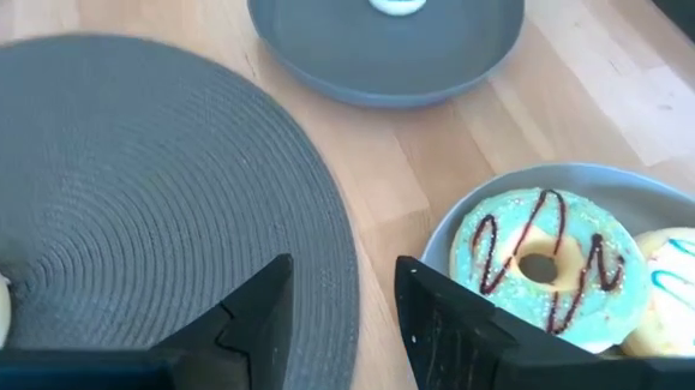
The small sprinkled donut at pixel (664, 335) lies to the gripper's right.
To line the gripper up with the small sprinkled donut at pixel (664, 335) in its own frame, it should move 14.4 cm right and 5.3 cm down.
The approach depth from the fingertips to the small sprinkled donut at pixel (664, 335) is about 4.5 cm.
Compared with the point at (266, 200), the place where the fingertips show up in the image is lower.
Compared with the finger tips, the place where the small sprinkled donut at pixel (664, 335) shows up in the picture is lower.
